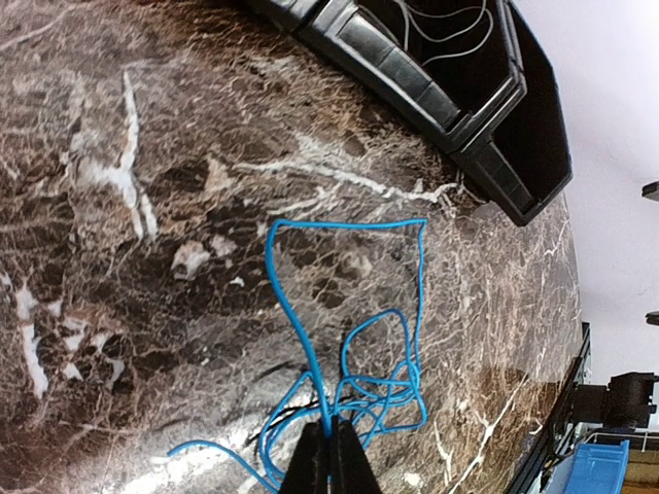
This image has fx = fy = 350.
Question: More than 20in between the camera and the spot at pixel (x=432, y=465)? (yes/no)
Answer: No.

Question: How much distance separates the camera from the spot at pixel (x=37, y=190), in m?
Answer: 0.097m.

